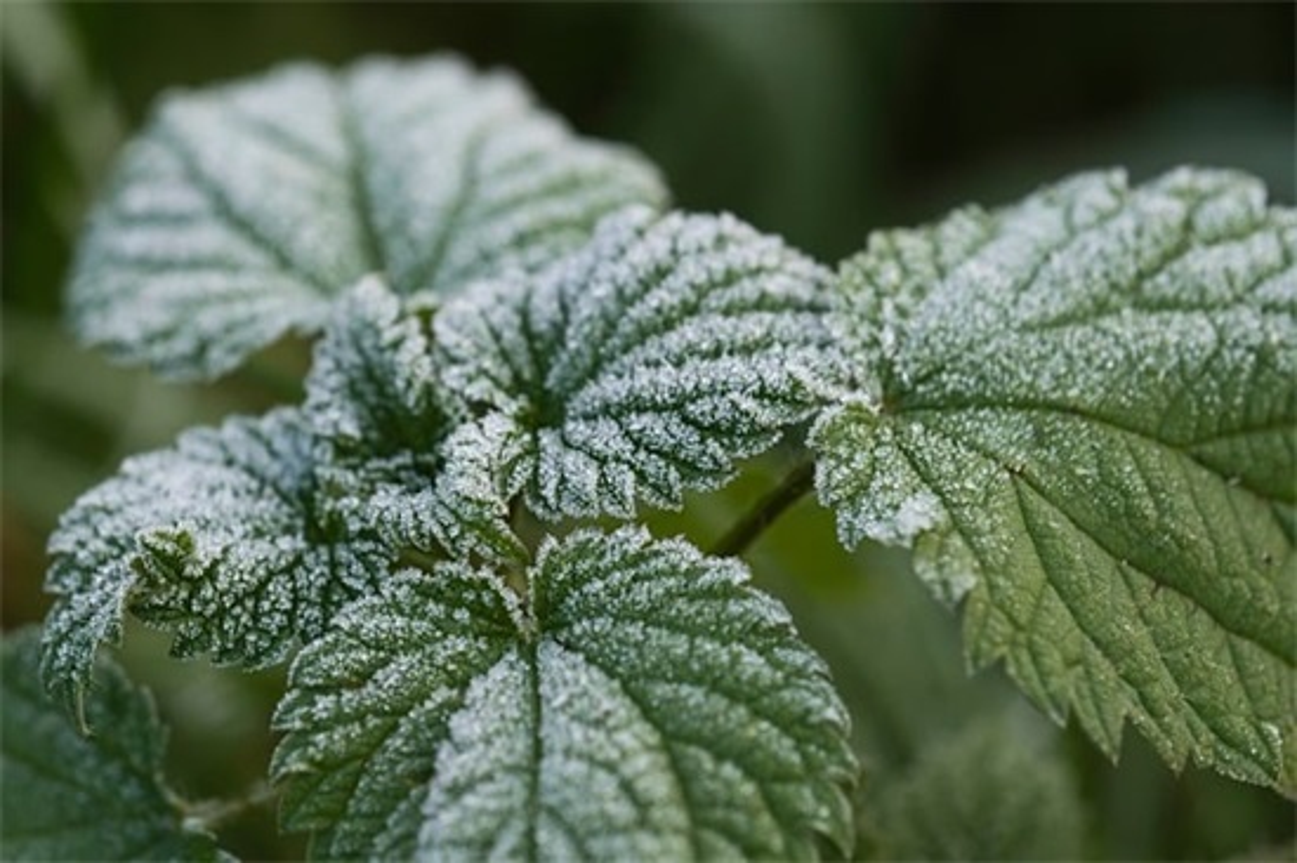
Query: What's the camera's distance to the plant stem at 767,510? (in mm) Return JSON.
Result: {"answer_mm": 219}
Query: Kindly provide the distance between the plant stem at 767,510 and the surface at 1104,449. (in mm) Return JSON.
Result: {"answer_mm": 26}
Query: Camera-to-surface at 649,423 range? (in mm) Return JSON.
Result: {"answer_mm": 213}
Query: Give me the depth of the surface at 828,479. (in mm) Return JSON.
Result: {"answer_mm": 207}
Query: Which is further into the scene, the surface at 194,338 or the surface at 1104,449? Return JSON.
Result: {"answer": "surface at 194,338"}
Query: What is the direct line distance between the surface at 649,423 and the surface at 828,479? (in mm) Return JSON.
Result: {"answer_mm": 15}
